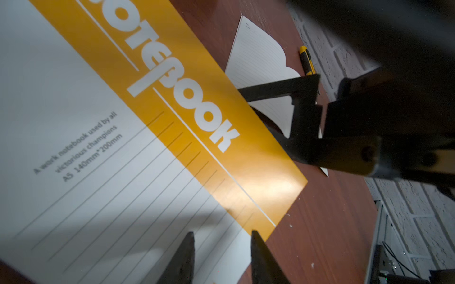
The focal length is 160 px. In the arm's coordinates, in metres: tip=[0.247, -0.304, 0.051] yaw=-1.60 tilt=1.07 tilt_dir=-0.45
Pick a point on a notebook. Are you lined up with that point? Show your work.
Notebook: pixel (141, 155)
Spot straight below the gripper: (207, 236)
Offset right in the picture: about -0.051 m
Offset up in the picture: about 0.043 m
Picture right, in the arm's axes = (cos(yaw), sin(yaw)) = (cos(-1.60), sin(-1.60)) = (-0.029, -1.000)
Picture up, in the arm's axes = (-sin(yaw), cos(yaw)) = (1.000, -0.029)
Move = offset right * picture right + offset up * picture up = -0.051 * (-0.029, -1.000) + 0.043 * (1.000, -0.029) = (0.044, 0.050) m
Goal = tip + move = (0.247, -0.304) + (0.044, 0.050) = (0.291, -0.254) m
Length of the move = sqrt(0.044^2 + 0.050^2) = 0.067 m
Lined up (within 0.02 m)? 0.067 >= 0.02, so no
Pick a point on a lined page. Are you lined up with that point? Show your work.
Lined page: pixel (256, 62)
Spot straight below the gripper: (207, 236)
Offset right in the picture: about 0.089 m
Offset up in the picture: about 0.243 m
Picture right, in the arm's axes = (cos(yaw), sin(yaw)) = (cos(-1.60), sin(-1.60)) = (-0.029, -1.000)
Picture up, in the arm's axes = (-sin(yaw), cos(yaw)) = (1.000, -0.029)
Move = offset right * picture right + offset up * picture up = 0.089 * (-0.029, -1.000) + 0.243 * (1.000, -0.029) = (0.240, -0.096) m
Goal = tip + move = (0.247, -0.304) + (0.240, -0.096) = (0.487, -0.400) m
Length of the move = sqrt(0.240^2 + (-0.096)^2) = 0.258 m
Lined up (within 0.02 m)? 0.258 >= 0.02, so no
